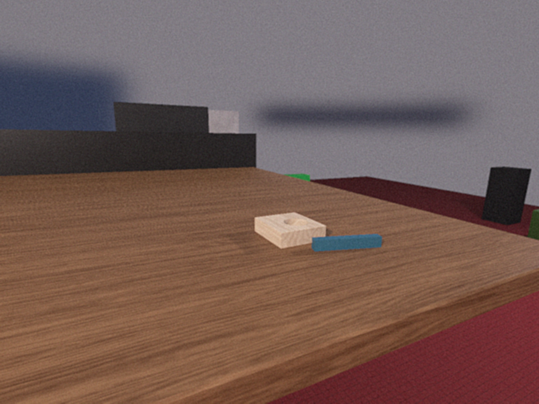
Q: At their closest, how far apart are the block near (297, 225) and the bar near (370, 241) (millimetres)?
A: 15
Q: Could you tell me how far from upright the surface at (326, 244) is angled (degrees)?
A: 0
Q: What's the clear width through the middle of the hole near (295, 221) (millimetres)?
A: 34
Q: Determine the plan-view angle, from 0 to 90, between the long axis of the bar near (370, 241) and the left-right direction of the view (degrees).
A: 11
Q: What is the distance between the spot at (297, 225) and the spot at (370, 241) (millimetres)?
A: 93
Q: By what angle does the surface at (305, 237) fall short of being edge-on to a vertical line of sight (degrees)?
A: 0
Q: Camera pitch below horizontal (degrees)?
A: 13
